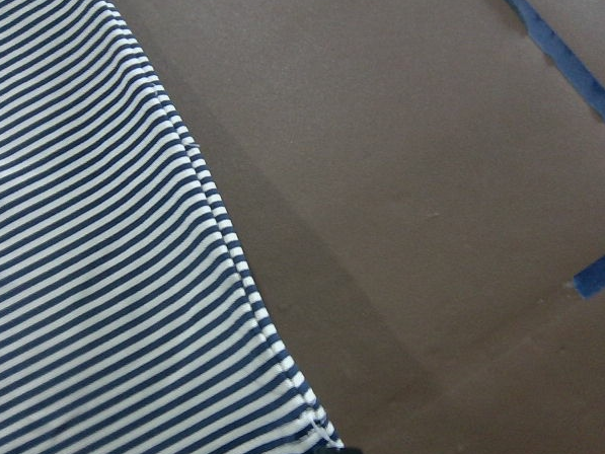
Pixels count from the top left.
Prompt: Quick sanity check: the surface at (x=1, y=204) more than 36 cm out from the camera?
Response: No

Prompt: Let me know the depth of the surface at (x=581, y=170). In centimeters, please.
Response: 20.1 cm.

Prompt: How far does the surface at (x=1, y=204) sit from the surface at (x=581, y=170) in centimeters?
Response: They're about 25.2 cm apart.

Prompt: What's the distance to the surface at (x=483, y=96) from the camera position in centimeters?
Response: The surface at (x=483, y=96) sits about 21.1 cm away.

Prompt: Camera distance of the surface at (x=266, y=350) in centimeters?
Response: Around 17.4 cm.

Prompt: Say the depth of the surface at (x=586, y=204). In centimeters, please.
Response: The camera is 19.8 cm from the surface at (x=586, y=204).

